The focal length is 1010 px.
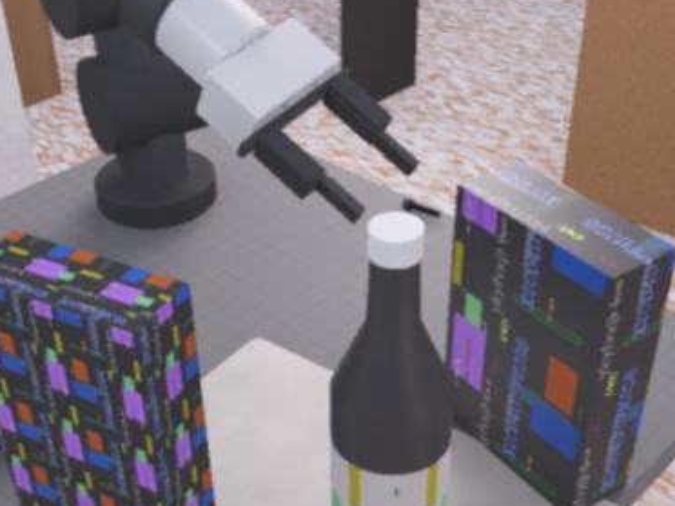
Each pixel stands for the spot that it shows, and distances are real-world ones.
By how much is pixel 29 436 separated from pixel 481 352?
0.34 meters

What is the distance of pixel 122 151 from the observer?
3.547 feet

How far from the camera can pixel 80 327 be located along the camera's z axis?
0.62 metres

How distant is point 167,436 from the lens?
662mm

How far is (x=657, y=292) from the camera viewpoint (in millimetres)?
683

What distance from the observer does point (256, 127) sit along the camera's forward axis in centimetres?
71.1

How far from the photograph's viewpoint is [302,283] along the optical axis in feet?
3.38

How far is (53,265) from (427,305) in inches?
17.29

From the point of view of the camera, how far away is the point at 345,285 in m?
1.03

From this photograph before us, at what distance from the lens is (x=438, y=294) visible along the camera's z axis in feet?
3.32

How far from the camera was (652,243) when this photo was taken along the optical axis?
67.6 cm

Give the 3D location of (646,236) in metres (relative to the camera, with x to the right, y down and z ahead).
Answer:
(0.204, -0.011, 0.684)

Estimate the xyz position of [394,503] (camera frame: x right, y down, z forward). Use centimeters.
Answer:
(3.5, 15.3, 61.6)

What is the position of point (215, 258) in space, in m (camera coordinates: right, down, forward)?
(-0.130, 0.006, 1.072)
